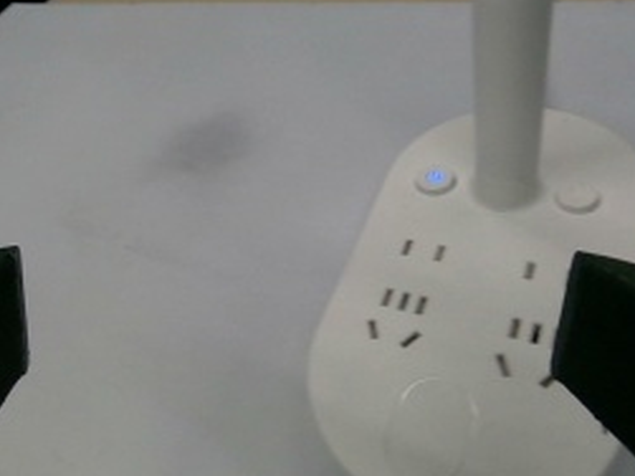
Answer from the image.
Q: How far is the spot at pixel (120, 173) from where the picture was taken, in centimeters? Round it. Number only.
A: 34
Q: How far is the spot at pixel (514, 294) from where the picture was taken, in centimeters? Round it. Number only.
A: 20
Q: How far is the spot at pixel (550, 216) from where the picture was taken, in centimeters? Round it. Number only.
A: 22
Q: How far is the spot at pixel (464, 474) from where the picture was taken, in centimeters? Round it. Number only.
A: 17
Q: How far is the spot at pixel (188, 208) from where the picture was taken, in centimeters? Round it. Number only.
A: 31
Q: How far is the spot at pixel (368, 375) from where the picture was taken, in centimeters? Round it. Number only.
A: 19
